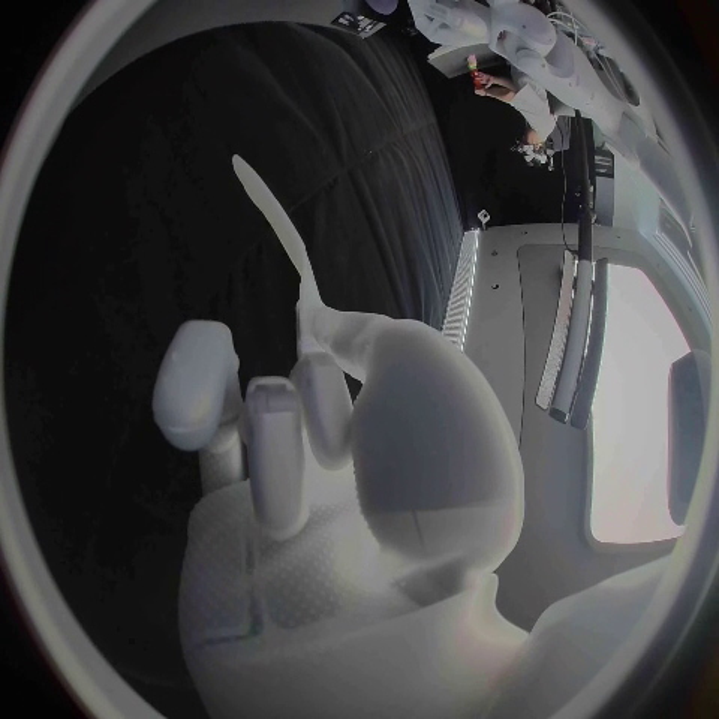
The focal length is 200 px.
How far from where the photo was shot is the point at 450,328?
6.063ft

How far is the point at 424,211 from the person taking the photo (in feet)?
4.44

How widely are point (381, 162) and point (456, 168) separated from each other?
205.5 centimetres

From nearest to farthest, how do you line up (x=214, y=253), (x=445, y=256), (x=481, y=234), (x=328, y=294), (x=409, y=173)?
1. (x=214, y=253)
2. (x=328, y=294)
3. (x=409, y=173)
4. (x=445, y=256)
5. (x=481, y=234)

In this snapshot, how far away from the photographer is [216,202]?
14.96 inches

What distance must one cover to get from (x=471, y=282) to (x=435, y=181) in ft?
3.36

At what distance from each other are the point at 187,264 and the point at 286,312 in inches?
11.82

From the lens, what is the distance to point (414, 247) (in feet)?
4.08

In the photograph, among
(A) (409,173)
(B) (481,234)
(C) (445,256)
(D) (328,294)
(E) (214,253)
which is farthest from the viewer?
(B) (481,234)

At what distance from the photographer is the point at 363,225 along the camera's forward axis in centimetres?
82.8

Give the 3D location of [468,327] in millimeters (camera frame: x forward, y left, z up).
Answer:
(1852, -1165, 256)

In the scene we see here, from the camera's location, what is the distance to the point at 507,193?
1891 millimetres

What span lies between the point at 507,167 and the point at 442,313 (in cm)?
190.8

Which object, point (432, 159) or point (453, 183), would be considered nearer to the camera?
point (432, 159)

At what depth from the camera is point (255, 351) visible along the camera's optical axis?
518 mm

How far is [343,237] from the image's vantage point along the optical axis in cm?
74.5

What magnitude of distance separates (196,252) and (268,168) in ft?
0.97

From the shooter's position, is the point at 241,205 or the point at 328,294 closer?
the point at 241,205

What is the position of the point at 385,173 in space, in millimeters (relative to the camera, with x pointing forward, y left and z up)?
(914, -174, 810)

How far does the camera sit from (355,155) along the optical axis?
72.7 cm

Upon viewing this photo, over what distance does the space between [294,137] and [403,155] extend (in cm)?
89.6

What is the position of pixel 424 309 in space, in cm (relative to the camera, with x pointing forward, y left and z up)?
(146.8, -54.3, 30.2)

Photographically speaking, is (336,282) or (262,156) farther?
(336,282)
